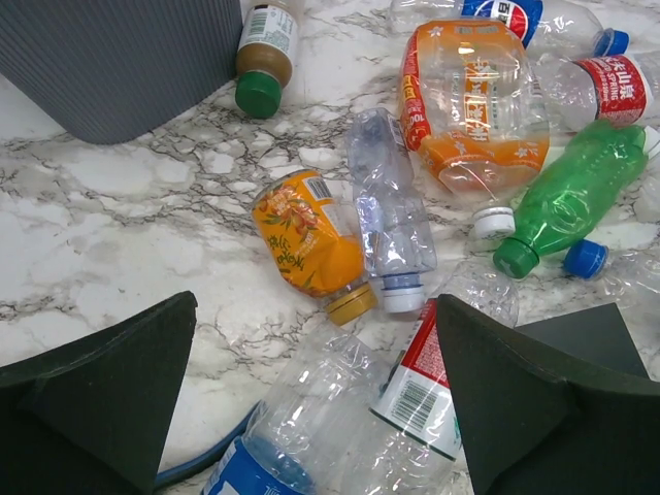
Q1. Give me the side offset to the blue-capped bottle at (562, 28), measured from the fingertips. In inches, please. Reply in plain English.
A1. Measured left/right from the fingertips, the blue-capped bottle at (562, 28) sits 8.8 inches to the right.

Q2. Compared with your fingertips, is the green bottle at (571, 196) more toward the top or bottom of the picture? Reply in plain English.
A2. The green bottle at (571, 196) is closer to the top edge than the fingertips.

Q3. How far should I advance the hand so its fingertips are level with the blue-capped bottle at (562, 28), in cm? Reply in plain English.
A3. Along where the gripper points, the separation between its tips and the blue-capped bottle at (562, 28) is 32.5 centimetres.

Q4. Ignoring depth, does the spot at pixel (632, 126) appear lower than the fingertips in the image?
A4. No.

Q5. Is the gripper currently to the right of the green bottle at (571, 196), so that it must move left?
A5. No.

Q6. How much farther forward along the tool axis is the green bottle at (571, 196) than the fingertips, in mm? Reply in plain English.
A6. The forward distance from the fingertips along the tool axis to the green bottle at (571, 196) is 152 millimetres.

